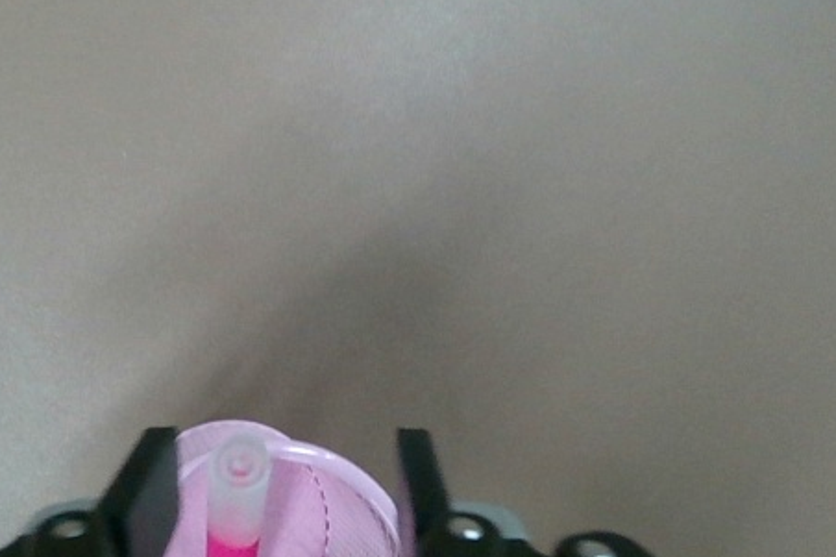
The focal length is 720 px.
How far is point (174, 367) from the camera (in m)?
0.282
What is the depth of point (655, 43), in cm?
36.6
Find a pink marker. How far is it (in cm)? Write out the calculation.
Pixel: (241, 465)
Edge pixels: (207, 536), (258, 543)
Size in the image = √((258 - 207)² + (543 - 536)²) = 51 px
Physical size ≈ 1.4 cm
Distance from the camera = focal length · physical size / size in the image = 720 · 1.4 / 51 = 19.8 cm
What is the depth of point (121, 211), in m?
0.289
